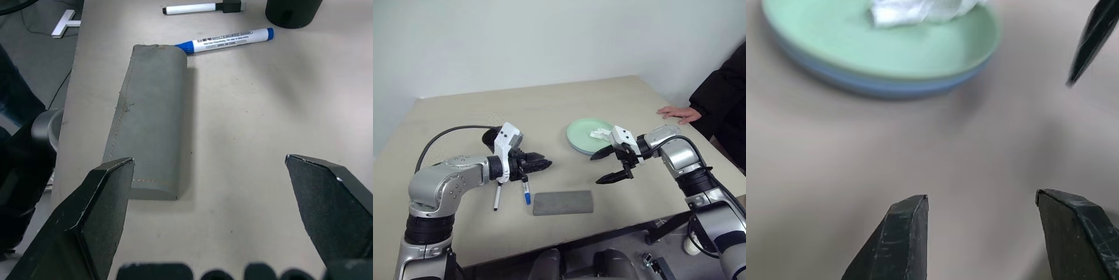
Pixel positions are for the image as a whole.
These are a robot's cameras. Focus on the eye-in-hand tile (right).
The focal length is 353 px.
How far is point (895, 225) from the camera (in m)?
0.077
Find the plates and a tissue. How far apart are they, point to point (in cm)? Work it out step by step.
Plates: pixel (877, 54), depth ≈ 29.5 cm
Tissue: pixel (926, 0), depth ≈ 34.7 cm
Gap across the image ≈ 8.0 cm
Depth gap = 34.7 - 29.5 = 5.2 cm
Distance = √(gap across the image² + depth gap²) = √(8.0² + 5.2²) = 9.5 cm
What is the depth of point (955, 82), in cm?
27.5
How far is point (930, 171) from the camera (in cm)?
24.8
